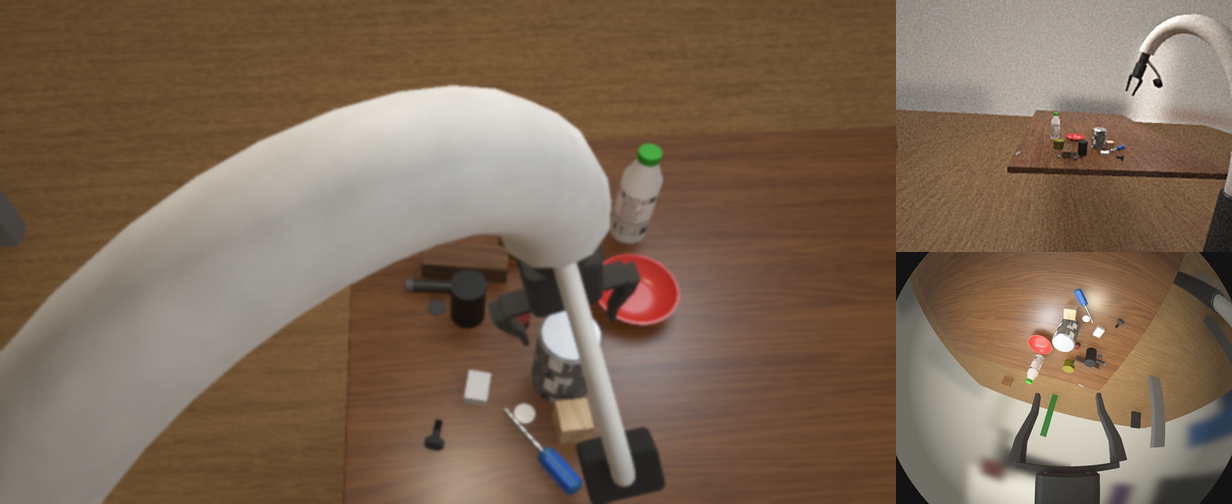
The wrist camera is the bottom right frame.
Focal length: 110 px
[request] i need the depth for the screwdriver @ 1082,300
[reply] 11.1 inches.
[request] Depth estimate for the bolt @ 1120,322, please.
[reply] 12.0 inches.
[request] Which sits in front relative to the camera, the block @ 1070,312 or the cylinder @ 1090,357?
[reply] The block.
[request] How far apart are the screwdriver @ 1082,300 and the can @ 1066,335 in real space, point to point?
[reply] 4.7 inches.
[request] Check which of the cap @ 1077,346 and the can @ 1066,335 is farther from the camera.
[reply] The cap.
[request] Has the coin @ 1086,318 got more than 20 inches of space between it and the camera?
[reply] No.
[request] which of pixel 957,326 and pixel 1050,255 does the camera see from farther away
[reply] Pixel 957,326.
